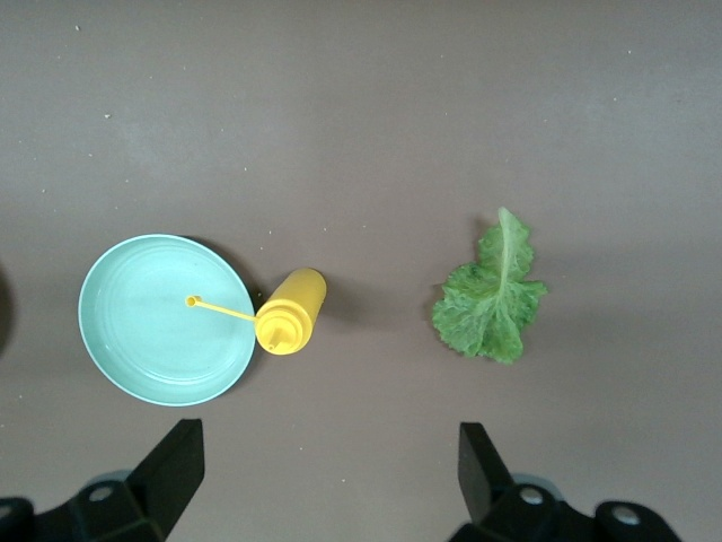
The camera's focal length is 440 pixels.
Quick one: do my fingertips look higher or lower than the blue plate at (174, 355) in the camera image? lower
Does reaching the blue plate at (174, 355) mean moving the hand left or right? left
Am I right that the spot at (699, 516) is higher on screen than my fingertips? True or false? false
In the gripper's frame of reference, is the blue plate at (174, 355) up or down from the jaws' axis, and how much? 7.5 centimeters down
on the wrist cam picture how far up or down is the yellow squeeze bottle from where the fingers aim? 0.4 centimeters up
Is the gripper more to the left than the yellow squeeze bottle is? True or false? false
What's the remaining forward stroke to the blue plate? 33.9 centimeters
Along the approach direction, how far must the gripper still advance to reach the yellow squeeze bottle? 18.5 centimeters
